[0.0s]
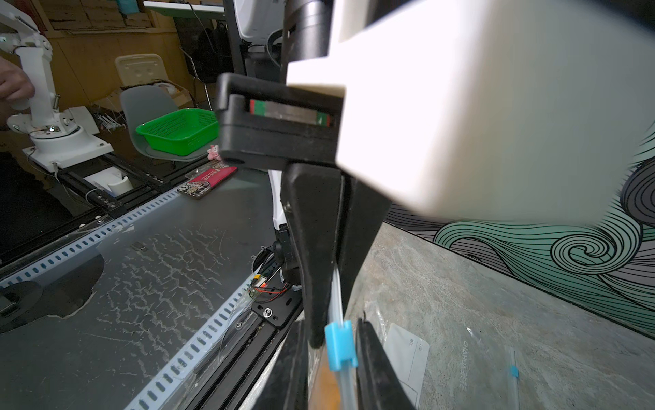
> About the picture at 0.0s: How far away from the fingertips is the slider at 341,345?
0.7 cm.
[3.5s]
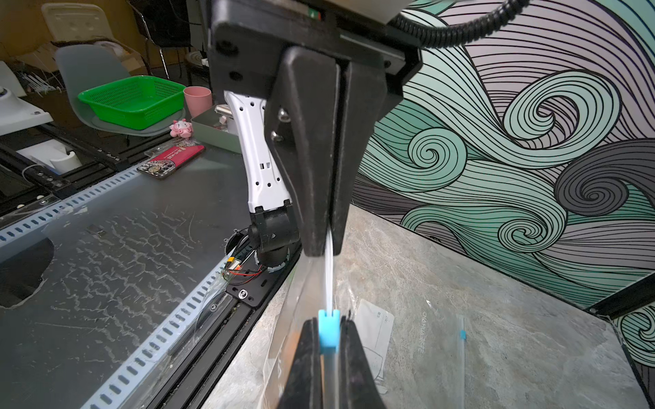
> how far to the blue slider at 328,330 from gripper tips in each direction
Left by 0.3 cm; up by 0.6 cm; back by 0.3 cm.
